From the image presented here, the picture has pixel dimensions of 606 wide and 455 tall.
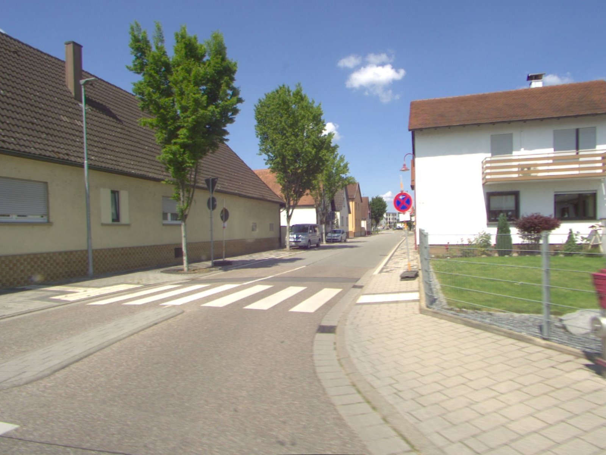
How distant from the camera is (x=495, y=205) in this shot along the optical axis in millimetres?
17758

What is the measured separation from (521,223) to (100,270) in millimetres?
17167

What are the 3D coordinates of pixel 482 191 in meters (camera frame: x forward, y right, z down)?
(17.90, 8.79, -1.68)

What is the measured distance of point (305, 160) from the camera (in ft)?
82.8

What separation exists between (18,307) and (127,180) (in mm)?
7951

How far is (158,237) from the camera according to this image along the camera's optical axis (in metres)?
17.1

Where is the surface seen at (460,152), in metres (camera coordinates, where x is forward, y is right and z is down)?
(18.19, 7.83, -3.54)

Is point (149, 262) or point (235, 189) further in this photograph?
point (235, 189)

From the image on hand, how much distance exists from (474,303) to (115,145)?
1512cm

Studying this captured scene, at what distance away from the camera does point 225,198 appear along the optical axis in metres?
23.1

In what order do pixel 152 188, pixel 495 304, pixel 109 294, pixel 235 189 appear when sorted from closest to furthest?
pixel 495 304, pixel 109 294, pixel 152 188, pixel 235 189

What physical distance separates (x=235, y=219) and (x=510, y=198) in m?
15.8

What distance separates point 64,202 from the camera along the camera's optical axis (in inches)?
504

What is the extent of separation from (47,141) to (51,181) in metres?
1.31

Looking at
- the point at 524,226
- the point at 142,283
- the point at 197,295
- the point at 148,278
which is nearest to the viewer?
the point at 197,295

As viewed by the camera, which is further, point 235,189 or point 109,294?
point 235,189

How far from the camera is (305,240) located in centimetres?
2853

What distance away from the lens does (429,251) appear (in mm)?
6639

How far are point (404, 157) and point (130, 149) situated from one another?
52.0 ft

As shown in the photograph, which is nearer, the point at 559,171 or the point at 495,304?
the point at 495,304

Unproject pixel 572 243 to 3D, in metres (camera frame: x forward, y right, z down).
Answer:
(15.43, 11.53, 0.64)

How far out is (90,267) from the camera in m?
13.0

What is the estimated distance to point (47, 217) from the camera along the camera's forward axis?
12.4 metres
